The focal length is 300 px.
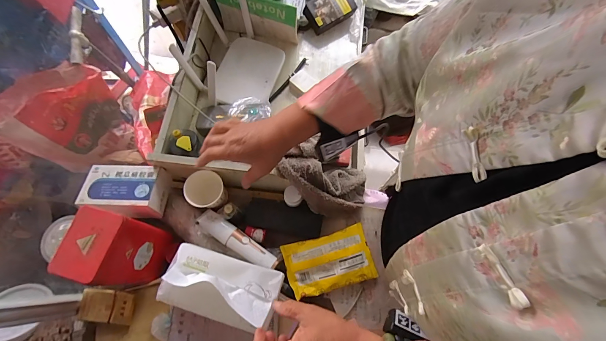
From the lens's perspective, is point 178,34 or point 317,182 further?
point 178,34

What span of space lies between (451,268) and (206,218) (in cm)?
44.6

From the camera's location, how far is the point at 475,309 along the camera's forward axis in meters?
0.232

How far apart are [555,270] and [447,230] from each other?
8.1cm

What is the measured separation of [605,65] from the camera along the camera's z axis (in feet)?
0.548

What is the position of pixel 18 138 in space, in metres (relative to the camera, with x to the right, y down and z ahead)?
(-0.829, -0.094, 0.861)

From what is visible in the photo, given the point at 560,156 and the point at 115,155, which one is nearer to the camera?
the point at 560,156

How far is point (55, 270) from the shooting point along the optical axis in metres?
0.405

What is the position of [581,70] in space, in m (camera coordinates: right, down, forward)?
(0.166, -0.059, 0.176)

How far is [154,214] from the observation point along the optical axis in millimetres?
564

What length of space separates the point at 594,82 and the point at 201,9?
697mm

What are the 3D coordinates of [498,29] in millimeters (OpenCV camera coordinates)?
(161, -116, 244)

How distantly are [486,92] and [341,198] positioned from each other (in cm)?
37.6

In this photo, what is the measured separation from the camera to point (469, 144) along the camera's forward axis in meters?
0.248

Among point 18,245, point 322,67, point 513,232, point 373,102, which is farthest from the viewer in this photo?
point 18,245

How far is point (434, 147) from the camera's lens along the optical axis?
0.918ft

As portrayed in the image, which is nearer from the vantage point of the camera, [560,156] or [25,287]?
[560,156]

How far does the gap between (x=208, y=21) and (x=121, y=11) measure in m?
1.519

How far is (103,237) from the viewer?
424mm

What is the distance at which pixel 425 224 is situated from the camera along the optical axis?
0.288 meters

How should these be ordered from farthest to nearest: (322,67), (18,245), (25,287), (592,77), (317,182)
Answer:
(18,245) → (25,287) → (322,67) → (317,182) → (592,77)

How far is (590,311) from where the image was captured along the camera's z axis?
6.82 inches

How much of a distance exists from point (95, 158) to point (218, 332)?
86.5 centimetres
